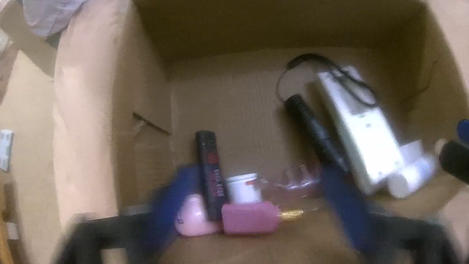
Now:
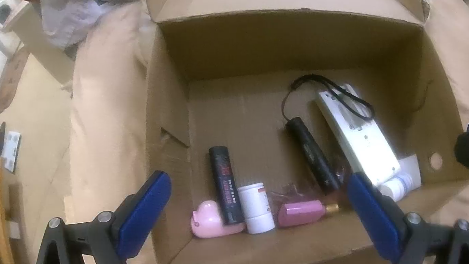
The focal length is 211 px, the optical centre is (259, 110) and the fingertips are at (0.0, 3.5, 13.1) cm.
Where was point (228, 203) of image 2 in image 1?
[213, 197]
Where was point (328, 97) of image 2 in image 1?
[329, 78]
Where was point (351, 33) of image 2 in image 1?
[352, 7]
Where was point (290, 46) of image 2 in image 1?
[285, 20]
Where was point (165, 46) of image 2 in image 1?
[140, 20]
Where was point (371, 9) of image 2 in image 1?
out of view
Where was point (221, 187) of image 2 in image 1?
[207, 178]
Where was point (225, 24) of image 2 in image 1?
out of view
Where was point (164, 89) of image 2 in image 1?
[138, 69]
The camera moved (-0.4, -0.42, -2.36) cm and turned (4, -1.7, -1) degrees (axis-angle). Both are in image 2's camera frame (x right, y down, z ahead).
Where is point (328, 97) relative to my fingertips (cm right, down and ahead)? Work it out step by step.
Match in image 1: (329, 78)
Lens distortion: small
With the camera's turn undone = (329, 78) rotated by (-4, 1.7, 1) degrees = (336, 94)
Parallax in x = 336 - 328 = 8 px, too small to triangulate
Estimated depth ≈ 22.6 cm
Right of the camera ≈ 7.8 cm
Down from the camera ≈ -1.5 cm
Offset = (right, down, depth) - fingertips = (7.8, -1.5, 22.6) - (0.0, 3.5, 13.1) = (7.8, -5.0, 9.5) cm
Would the fingertips close on that exact spot? no
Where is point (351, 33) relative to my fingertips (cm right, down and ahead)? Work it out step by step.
Match in image 1: (352, 7)
Lens distortion: too large to triangulate
Estimated depth ≈ 18.9 cm
Right of the camera ≈ 9.4 cm
Down from the camera ≈ -7.7 cm
Offset = (right, down, depth) - fingertips = (9.4, -7.7, 18.9) - (0.0, 3.5, 13.1) = (9.4, -11.2, 5.8) cm
Would the fingertips close on that exact spot? no
